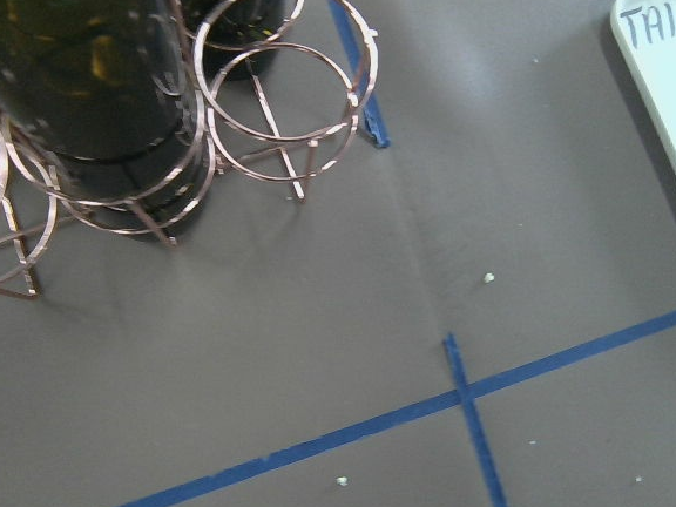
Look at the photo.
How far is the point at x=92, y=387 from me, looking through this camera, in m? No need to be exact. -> approximately 0.33m
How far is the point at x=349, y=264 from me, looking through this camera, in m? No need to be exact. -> approximately 0.36m
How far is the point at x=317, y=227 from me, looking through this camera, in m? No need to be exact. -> approximately 0.37m
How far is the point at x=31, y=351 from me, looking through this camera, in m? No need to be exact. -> approximately 0.33m
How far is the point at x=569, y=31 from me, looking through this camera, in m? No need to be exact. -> approximately 0.42m
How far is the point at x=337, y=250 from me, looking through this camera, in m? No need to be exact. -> approximately 0.36m
